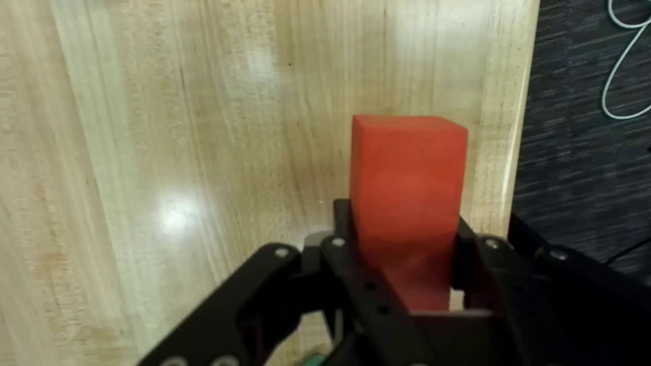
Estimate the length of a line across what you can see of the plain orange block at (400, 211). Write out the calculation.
Real span ≈ 3.9 cm
Edges: (353, 209), (459, 215)
Apparent span = sqrt((459 - 353)^2 + (215 - 209)^2) = 106 px
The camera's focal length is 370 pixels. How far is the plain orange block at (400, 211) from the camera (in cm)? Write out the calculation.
Distance from the camera = focal length * real span / apparent span = 370 * 3.9 / 106 = 13.6 cm
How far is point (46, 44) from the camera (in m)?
0.18
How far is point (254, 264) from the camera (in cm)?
11.1
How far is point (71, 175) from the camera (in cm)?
20.4
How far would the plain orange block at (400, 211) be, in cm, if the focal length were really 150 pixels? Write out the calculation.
Distance from the camera = focal length * real span / apparent span = 150 * 3.9 / 106 = 5.5 cm
